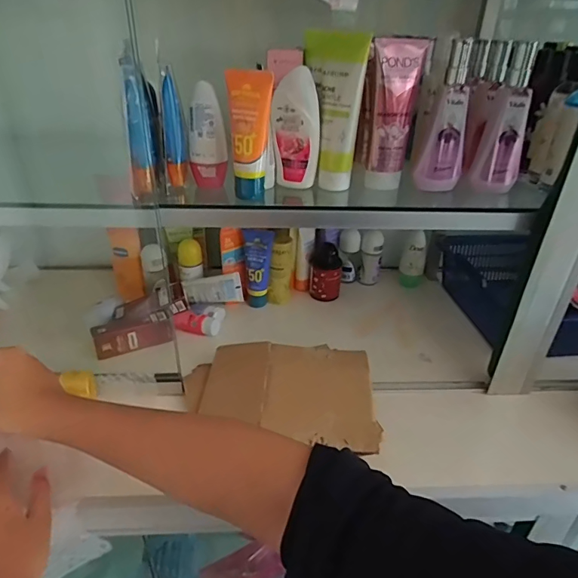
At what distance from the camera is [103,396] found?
1.814 ft

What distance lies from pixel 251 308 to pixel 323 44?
0.415 metres

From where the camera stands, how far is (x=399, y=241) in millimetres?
780

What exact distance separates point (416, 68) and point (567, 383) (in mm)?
471

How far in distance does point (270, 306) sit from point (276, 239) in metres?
0.123

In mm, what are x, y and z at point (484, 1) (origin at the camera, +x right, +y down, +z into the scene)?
(278, -407, 629)

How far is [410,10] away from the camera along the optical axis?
0.668 metres

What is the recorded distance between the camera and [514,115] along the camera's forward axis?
0.489 meters

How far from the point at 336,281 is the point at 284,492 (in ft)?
1.535

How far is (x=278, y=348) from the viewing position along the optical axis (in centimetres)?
58.6

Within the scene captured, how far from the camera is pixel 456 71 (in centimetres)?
46.8

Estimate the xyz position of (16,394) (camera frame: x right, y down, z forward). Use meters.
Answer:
(-0.245, 0.095, 0.399)

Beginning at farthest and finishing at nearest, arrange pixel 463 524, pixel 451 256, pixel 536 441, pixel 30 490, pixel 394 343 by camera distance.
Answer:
pixel 451 256, pixel 394 343, pixel 536 441, pixel 30 490, pixel 463 524

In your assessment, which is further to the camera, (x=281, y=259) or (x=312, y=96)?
(x=281, y=259)

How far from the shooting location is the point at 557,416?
0.593 meters

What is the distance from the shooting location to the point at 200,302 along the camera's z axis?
28.46 inches

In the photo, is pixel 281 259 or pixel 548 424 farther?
pixel 281 259

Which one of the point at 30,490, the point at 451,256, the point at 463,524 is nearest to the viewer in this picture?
the point at 463,524

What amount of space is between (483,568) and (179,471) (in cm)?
22.2

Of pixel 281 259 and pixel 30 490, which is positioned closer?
pixel 30 490

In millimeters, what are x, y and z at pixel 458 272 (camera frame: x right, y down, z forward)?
(291, -29, 761)

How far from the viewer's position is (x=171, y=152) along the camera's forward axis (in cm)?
48.4

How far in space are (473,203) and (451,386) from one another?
24.9 cm
